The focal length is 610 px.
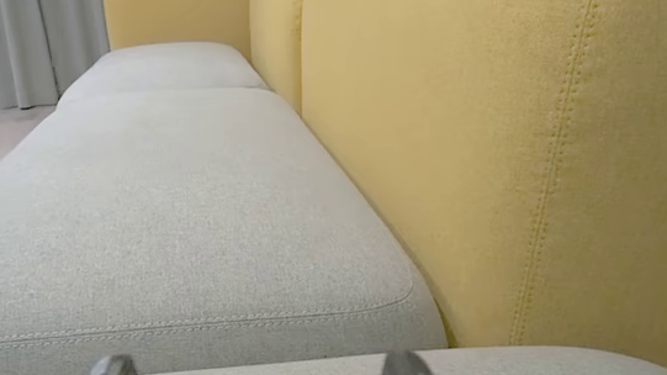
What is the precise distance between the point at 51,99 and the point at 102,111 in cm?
242.6

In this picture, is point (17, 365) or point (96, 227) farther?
point (96, 227)

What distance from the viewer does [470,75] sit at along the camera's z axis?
56.5cm

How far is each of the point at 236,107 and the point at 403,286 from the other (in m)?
0.72

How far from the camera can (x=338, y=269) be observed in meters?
0.56

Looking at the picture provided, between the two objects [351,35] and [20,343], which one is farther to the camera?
[351,35]

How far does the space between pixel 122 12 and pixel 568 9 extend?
239.1 cm

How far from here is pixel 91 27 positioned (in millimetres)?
3298

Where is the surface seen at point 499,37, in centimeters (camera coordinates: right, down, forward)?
(12.5, -11.0, 52.1)

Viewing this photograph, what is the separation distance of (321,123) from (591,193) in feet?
2.64

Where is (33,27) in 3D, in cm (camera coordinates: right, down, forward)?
(-155.3, -83.1, 321.3)

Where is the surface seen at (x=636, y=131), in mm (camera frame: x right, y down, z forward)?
(206, -35, 464)

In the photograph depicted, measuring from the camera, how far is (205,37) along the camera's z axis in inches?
101.80

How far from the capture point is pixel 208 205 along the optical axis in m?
0.66

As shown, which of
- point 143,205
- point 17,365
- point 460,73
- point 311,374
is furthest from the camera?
point 143,205

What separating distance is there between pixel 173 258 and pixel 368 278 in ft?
0.59

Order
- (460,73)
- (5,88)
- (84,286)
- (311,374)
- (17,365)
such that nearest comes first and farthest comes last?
(311,374) < (17,365) < (84,286) < (460,73) < (5,88)

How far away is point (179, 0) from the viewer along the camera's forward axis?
254.2cm

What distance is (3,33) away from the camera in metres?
3.18

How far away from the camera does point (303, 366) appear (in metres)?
0.39

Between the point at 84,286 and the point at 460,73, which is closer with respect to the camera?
the point at 84,286

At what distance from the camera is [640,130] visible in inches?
18.23

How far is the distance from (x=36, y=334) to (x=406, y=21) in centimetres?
51.3
